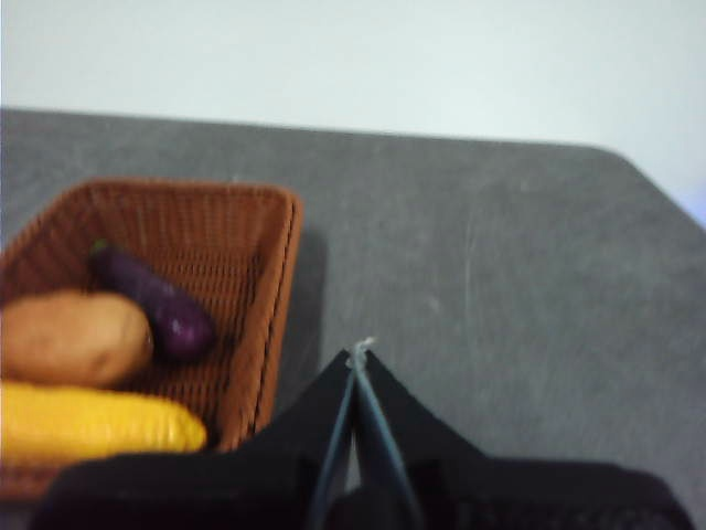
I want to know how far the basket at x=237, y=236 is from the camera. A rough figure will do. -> The camera is 44 cm from the basket at x=237, y=236.
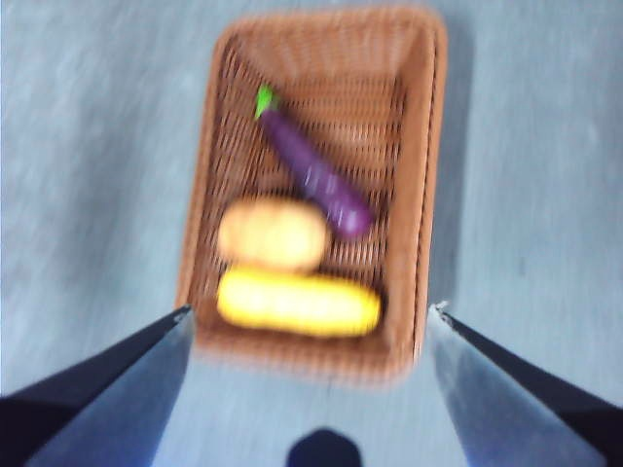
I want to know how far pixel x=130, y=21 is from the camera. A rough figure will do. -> The camera is 48 cm from pixel x=130, y=21.
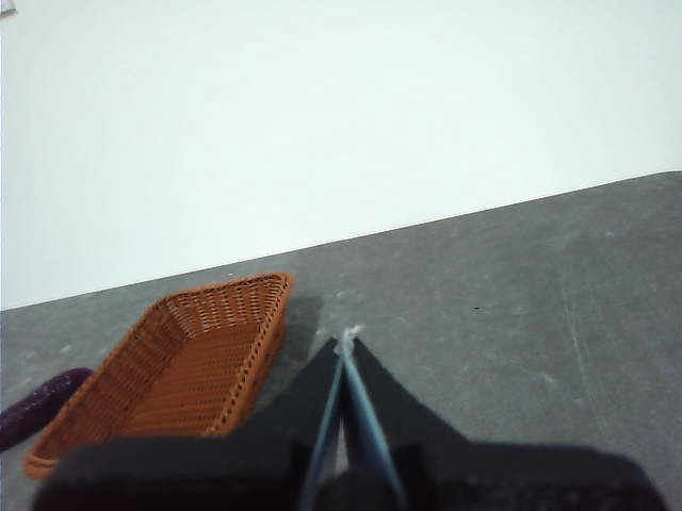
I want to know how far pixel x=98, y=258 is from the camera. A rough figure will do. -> The camera is 87 cm from pixel x=98, y=258.
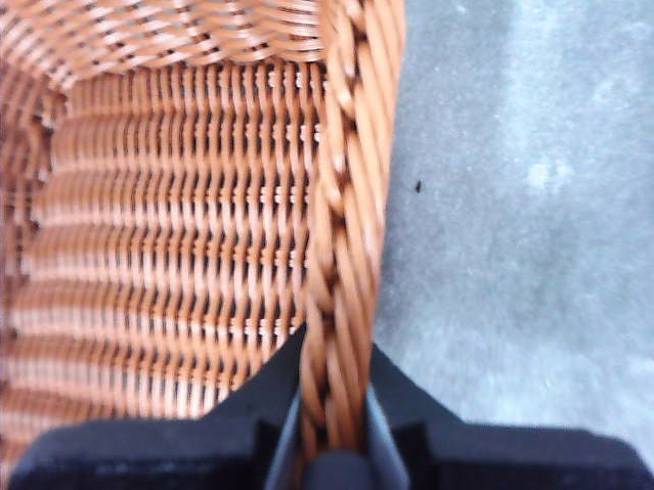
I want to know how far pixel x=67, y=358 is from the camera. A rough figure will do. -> The camera is 19 cm from pixel x=67, y=358.
